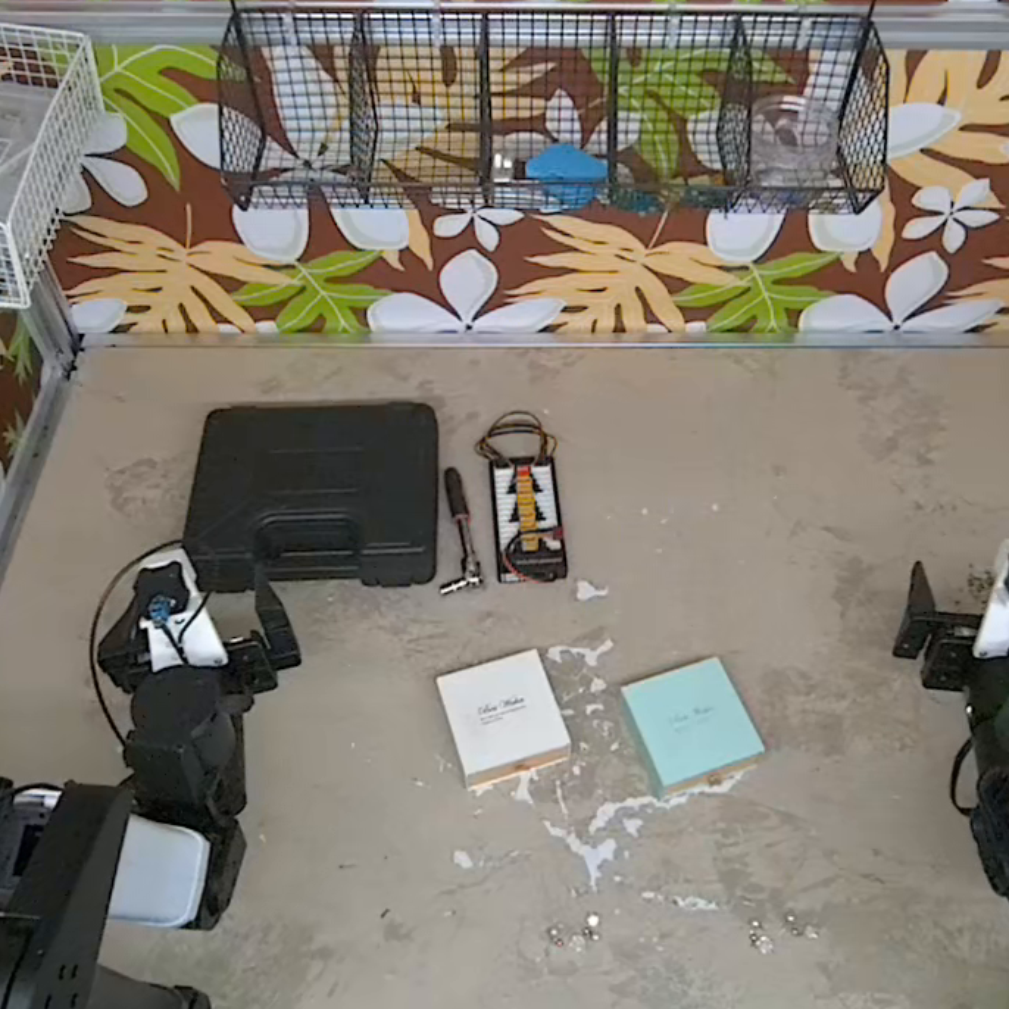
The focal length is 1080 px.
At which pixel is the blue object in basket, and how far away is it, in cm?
(571, 174), 96.5 cm
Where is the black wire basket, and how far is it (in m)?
(361, 88), 0.984 m
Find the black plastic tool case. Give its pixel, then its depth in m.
(281, 490), 1.035 m
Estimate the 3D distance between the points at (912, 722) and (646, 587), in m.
0.265
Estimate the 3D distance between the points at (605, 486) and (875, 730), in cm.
34.5
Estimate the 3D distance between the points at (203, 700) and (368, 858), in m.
0.258
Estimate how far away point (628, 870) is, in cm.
86.5
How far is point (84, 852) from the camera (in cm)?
48.4
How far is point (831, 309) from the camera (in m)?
1.244
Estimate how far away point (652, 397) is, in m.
1.187
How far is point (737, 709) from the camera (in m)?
0.915
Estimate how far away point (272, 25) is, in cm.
93.2
